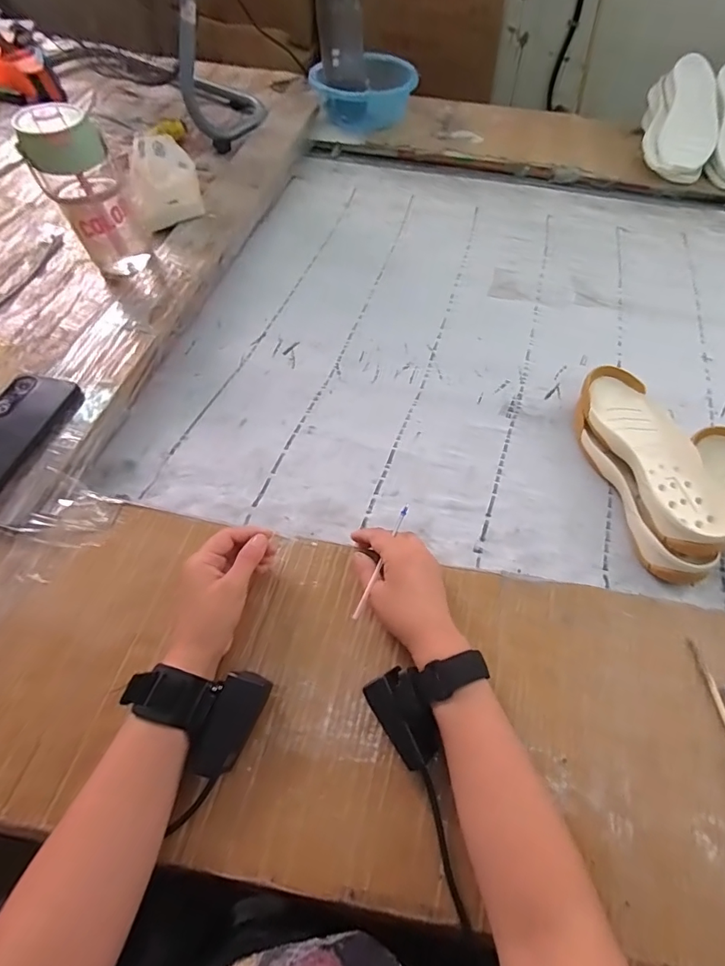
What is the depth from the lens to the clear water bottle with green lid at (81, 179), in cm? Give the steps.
Opposite edges: (38, 103), (136, 272)
True size across the view ≈ 26.0 cm
Size in the image = √((136 − 38)² + (272 − 103)²) = 195 px
Focal length ≈ 460 px
Distance from the camera = focal length × true size / size in the image = 460 × 26.0 / 195 = 61.3 cm
